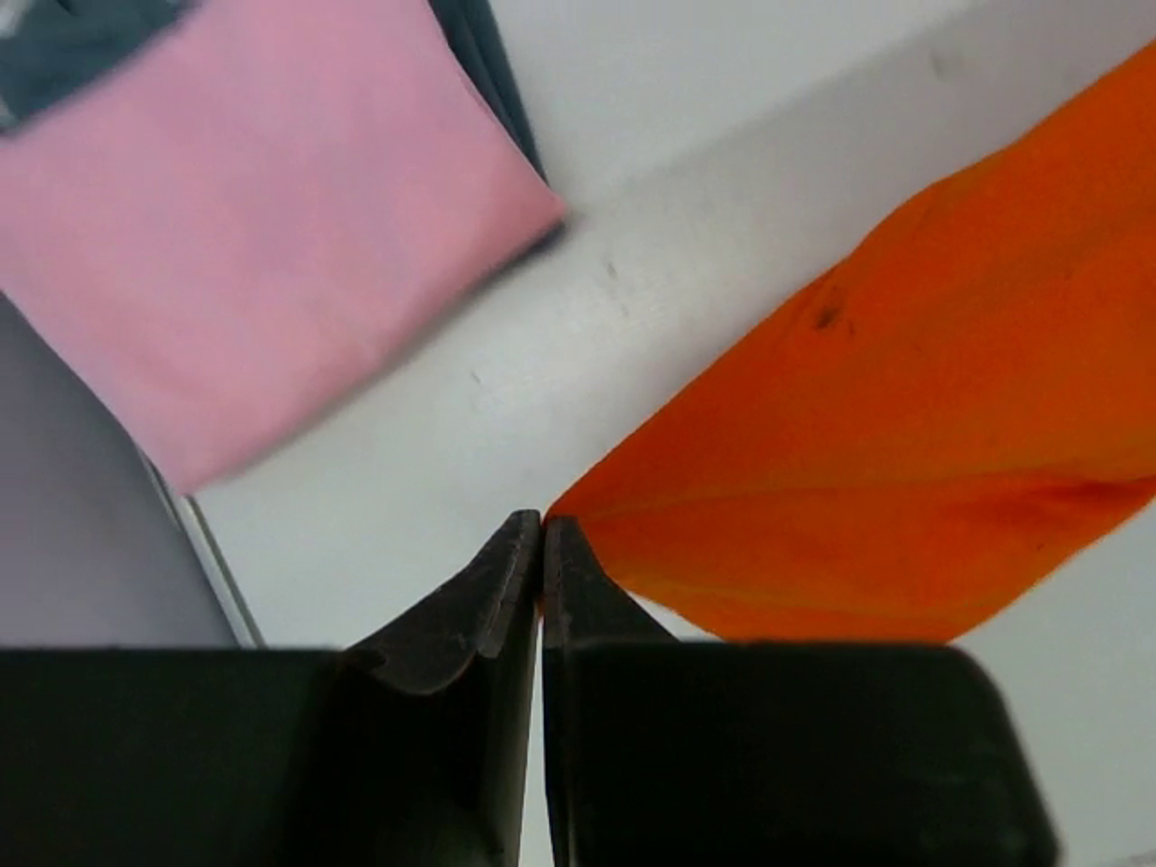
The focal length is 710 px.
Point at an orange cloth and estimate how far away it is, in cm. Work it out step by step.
Pixel: (932, 425)
Opposite edges: (843, 263), (1061, 560)
Span in pixels = √((1061 − 843)² + (560 − 263)²) = 368 px
Actual span ≈ 18.3 cm
Depth = focal length × actual span / span in pixels = 710 × 18.3 / 368 = 35.3 cm
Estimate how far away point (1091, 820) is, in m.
0.388
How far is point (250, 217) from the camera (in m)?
0.353
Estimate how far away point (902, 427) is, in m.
0.329
